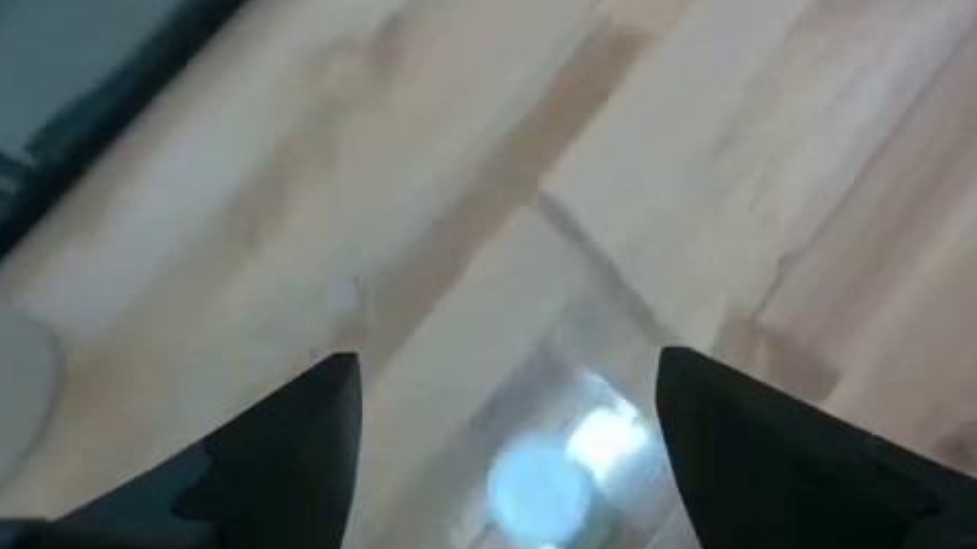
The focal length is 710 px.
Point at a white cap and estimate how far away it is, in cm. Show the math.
Location: (543, 495)
Edge pixels: (500, 455), (579, 534)
Size in the image = √((579 − 500)² + (534 − 455)²) = 112 px
Physical size ≈ 2.7 cm
Depth = focal length × physical size / size in the image = 710 × 2.7 / 112 = 17.1 cm
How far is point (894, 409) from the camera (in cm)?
21.6
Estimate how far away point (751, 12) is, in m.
0.297
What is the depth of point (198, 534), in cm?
5.6
